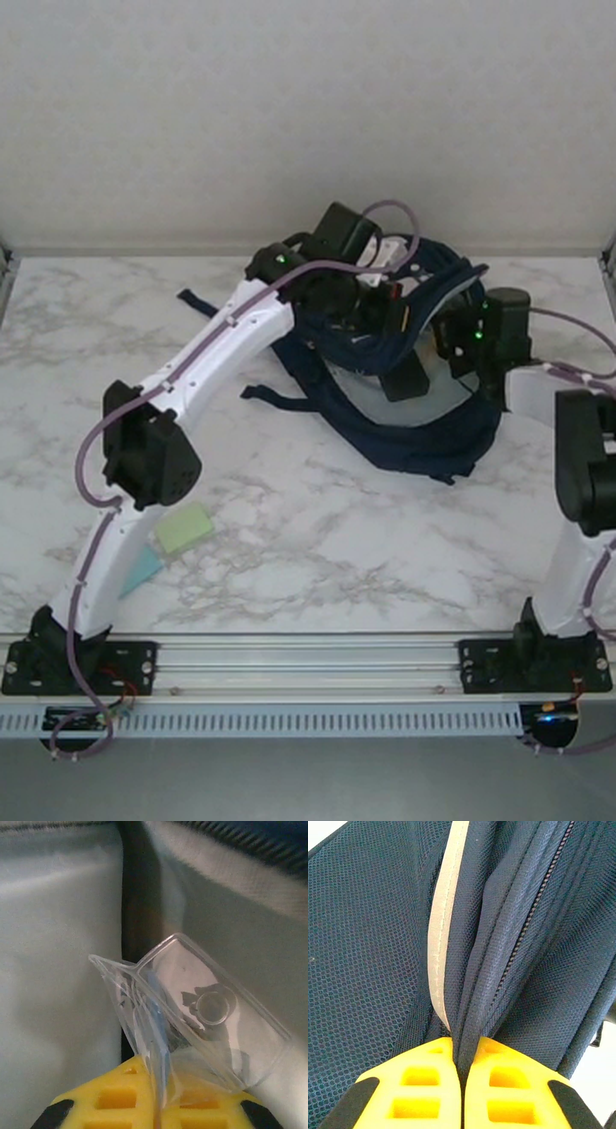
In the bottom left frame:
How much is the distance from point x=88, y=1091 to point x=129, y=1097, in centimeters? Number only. 1.2
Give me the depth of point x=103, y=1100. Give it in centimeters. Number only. 7.0
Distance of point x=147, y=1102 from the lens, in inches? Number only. 2.5
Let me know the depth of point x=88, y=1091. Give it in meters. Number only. 0.068
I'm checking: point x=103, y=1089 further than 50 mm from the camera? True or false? True.
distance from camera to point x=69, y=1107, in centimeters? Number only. 6.1
